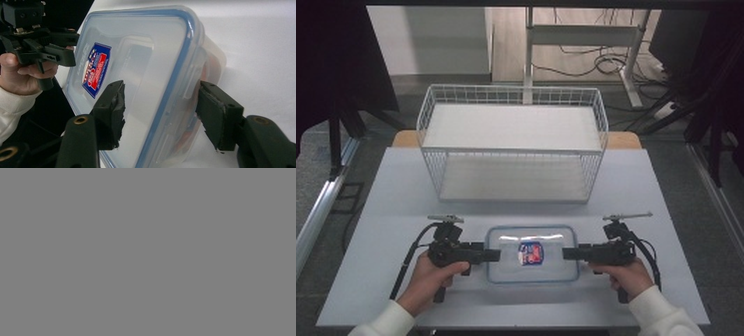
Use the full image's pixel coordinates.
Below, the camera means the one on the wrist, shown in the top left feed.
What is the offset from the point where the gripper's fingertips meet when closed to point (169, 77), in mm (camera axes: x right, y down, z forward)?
(3, -10, -31)

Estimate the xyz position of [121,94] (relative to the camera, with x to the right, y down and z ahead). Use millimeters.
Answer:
(-15, 6, 89)

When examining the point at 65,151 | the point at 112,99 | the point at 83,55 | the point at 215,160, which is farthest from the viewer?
the point at 83,55

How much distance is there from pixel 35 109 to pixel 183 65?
53.3 cm

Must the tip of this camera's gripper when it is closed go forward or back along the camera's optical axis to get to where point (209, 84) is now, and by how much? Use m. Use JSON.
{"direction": "back", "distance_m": 0.020}

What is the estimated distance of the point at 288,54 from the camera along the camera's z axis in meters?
0.122

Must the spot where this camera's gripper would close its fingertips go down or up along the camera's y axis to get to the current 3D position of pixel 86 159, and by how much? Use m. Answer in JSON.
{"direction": "down", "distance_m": 0.017}

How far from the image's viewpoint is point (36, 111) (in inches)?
18.29

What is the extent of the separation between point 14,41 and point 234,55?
28.0 centimetres

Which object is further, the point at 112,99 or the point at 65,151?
the point at 112,99

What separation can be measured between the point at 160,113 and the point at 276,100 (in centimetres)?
10.1

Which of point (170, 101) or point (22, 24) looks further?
point (22, 24)

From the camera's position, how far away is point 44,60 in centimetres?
22.1

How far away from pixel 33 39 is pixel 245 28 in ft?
0.953

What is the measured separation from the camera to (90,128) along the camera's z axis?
6.1 centimetres

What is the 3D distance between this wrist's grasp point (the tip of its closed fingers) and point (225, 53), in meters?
0.093

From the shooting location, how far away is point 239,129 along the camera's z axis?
0.221 ft

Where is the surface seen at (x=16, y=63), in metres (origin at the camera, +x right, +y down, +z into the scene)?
(-0.196, -0.031, 0.225)

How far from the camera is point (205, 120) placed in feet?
0.279

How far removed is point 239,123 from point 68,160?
0.070 meters

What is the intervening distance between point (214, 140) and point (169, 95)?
3.2 centimetres

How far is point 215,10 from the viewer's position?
18.1 cm

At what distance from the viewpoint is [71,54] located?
198 millimetres

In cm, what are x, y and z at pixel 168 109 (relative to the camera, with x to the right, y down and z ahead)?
(1.1, 1.4, 8.1)

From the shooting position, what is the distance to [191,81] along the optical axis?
0.087 m

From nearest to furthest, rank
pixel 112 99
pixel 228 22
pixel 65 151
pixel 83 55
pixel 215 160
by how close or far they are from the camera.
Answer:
1. pixel 65 151
2. pixel 112 99
3. pixel 215 160
4. pixel 228 22
5. pixel 83 55
